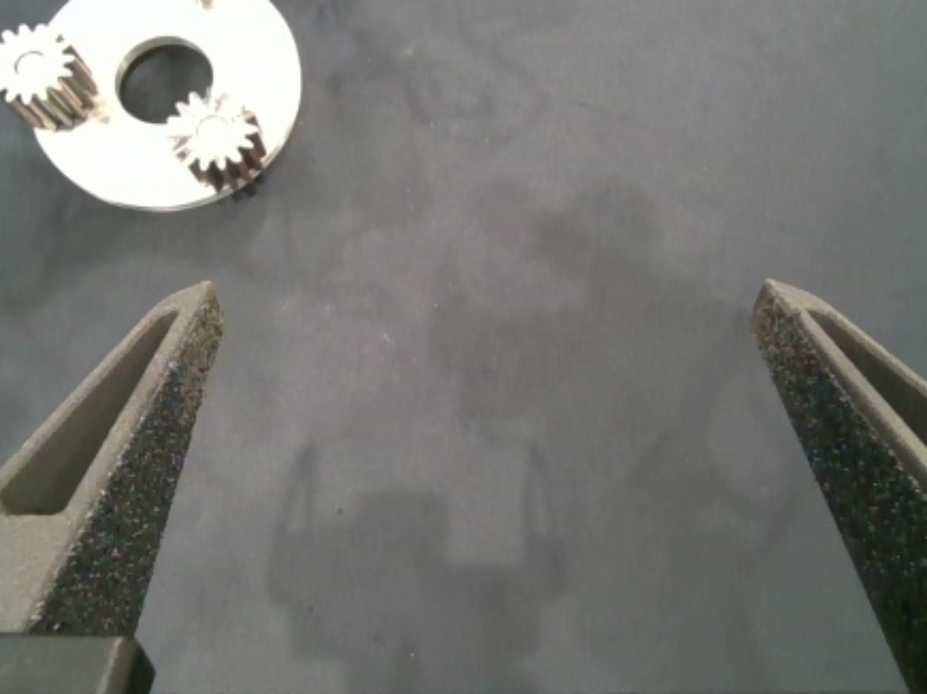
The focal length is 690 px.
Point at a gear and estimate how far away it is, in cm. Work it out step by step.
Position in the image: (37, 75)
Endpoints: (13, 109), (70, 46)
Size in pixels = √((70 − 13)² + (109 − 46)²) = 85 px
Actual size ≈ 4.1 cm
Distance from the camera = focal length × actual size ÷ size in pixels = 690 × 4.1 ÷ 85 = 33.3 cm
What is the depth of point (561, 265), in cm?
34.8
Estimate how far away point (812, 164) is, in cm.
36.3
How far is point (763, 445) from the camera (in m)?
0.332
